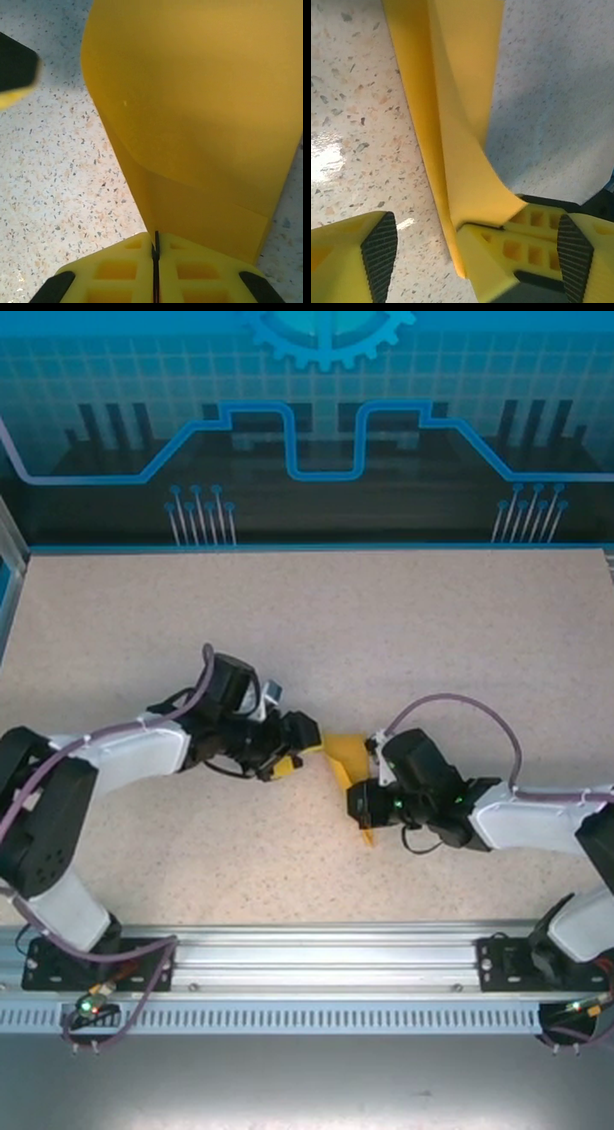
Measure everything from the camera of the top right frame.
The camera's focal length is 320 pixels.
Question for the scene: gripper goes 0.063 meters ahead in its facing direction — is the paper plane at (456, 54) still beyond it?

yes

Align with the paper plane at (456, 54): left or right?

With respect to the fingers, the paper plane at (456, 54) is located on the left.

